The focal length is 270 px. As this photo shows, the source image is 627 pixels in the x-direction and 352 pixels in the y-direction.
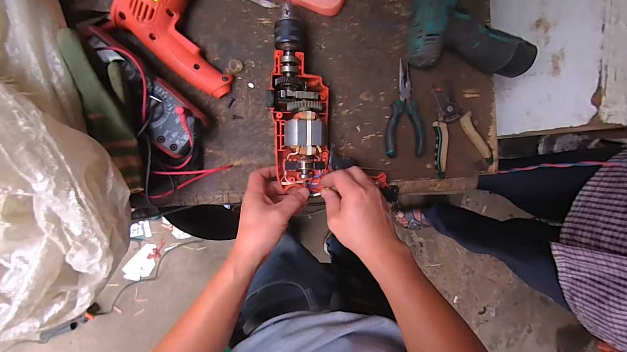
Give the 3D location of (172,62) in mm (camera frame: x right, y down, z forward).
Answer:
(-203, -164, 387)

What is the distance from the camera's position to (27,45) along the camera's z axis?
279mm

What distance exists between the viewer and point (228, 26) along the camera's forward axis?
1.351ft

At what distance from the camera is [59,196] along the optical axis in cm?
26.4

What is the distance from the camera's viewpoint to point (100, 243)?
302 millimetres

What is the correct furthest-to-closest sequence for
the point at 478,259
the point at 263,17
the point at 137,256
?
1. the point at 478,259
2. the point at 137,256
3. the point at 263,17

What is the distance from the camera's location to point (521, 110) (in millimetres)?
485

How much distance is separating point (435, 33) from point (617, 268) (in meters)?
0.473

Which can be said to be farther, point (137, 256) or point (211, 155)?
point (137, 256)

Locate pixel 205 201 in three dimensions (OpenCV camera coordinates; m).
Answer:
(-0.173, 0.042, 0.435)

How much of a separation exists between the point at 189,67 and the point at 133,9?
91 millimetres

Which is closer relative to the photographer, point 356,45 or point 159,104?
point 159,104

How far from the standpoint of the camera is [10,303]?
299mm

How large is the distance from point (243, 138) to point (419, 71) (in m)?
0.310

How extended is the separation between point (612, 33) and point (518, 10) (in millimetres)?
157

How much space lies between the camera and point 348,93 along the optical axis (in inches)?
17.29

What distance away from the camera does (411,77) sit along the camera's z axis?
45.1cm

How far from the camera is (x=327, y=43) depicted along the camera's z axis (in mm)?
429

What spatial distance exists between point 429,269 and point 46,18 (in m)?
1.493

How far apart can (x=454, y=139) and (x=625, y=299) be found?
14.89 inches

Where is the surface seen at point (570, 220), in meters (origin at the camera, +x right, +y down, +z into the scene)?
(0.503, 0.086, 0.527)

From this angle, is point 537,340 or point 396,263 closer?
point 396,263

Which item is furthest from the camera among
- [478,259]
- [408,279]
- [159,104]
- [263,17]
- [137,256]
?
[478,259]
